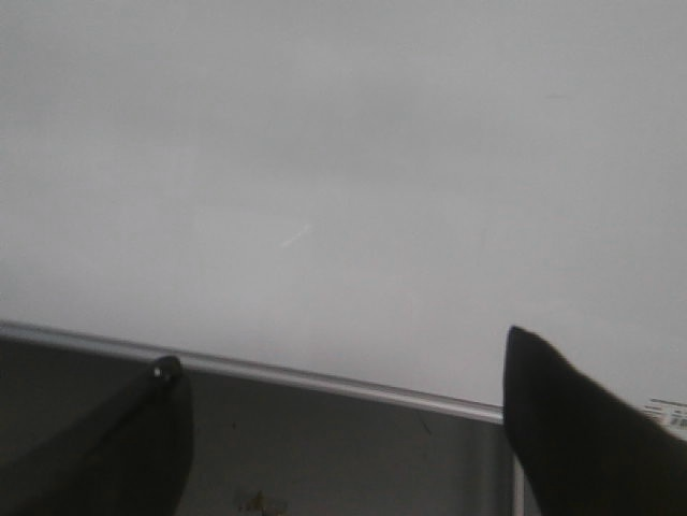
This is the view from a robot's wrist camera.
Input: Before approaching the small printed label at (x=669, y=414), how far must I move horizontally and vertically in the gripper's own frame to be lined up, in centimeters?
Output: Right 24.9 cm and down 19.1 cm
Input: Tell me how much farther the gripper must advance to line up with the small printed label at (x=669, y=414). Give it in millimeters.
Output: ~232 mm
